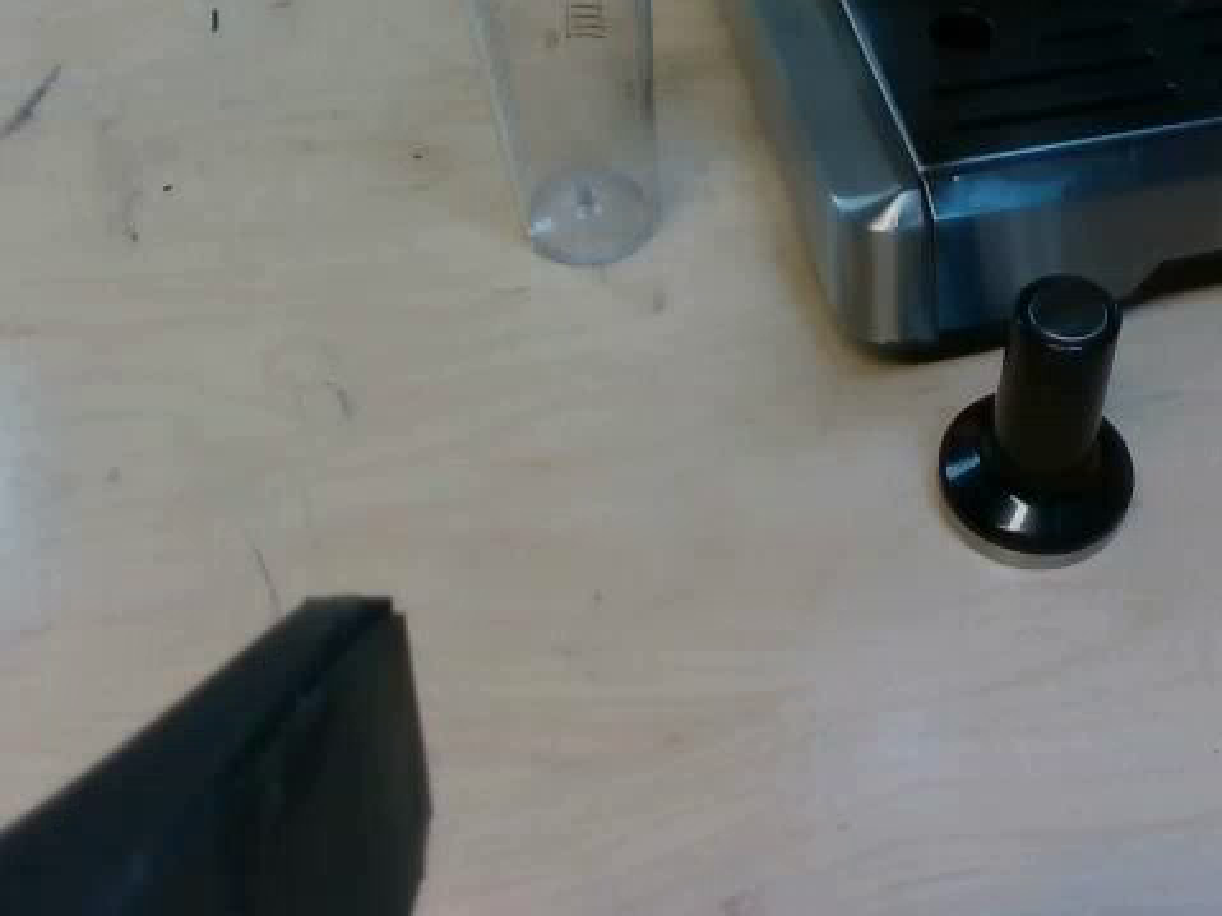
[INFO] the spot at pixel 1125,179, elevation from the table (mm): 52
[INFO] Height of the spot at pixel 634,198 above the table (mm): 18
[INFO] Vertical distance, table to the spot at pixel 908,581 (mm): 0
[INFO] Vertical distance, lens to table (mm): 323
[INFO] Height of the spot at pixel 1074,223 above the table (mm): 43
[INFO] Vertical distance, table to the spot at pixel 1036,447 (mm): 31
